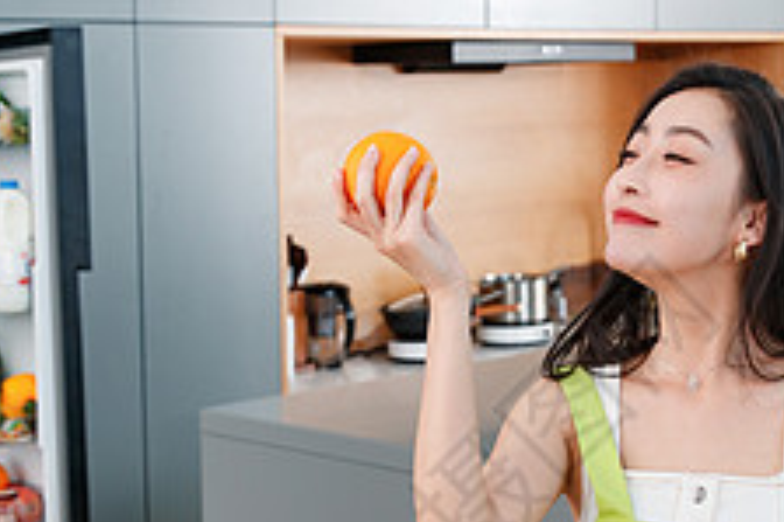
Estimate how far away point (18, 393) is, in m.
3.465
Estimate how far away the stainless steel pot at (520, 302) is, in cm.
515.2
